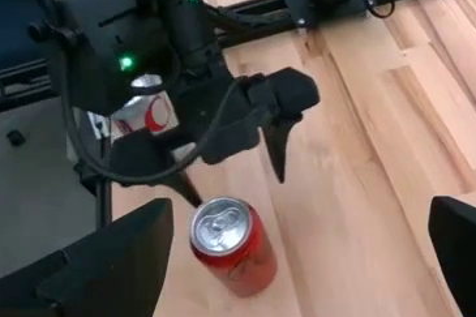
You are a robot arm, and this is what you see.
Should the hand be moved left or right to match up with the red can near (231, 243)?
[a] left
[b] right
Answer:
[a]
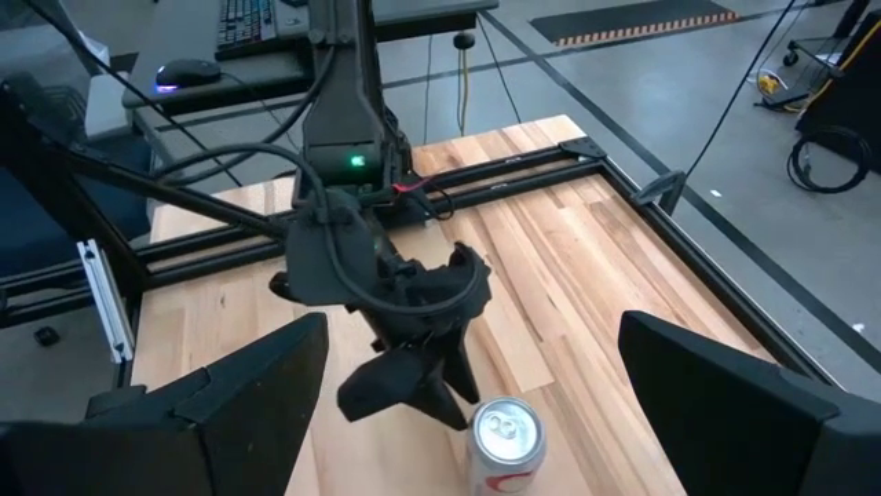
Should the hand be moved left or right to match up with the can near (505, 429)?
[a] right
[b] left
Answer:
[a]
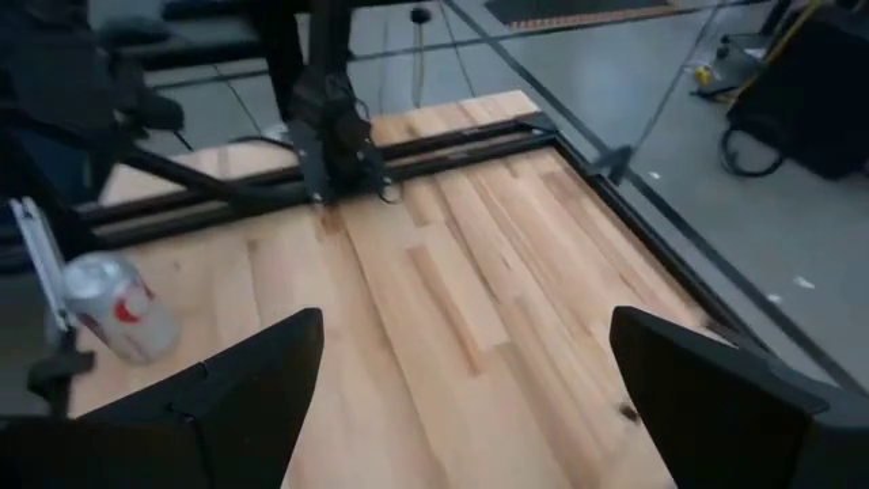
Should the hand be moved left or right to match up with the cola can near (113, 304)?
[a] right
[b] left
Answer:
[b]
